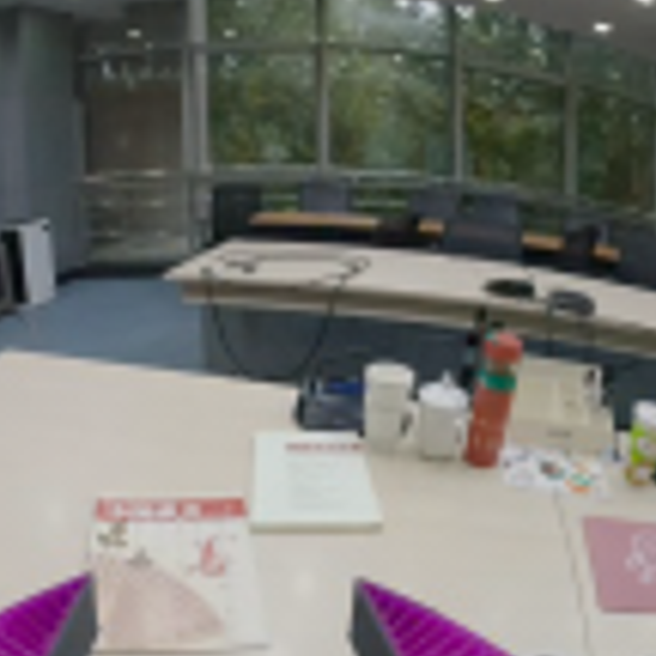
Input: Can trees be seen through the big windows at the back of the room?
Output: Yes, green trees are visible outside the windows.
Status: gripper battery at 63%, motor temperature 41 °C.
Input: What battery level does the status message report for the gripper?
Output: The gripper battery is at 63%.
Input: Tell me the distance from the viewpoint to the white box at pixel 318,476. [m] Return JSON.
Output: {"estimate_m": 0.79}
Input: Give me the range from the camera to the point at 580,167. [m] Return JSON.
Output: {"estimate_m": 5.14}
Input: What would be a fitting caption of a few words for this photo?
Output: Meeting room with cluttered table
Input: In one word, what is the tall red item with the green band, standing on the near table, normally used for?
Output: Drinking
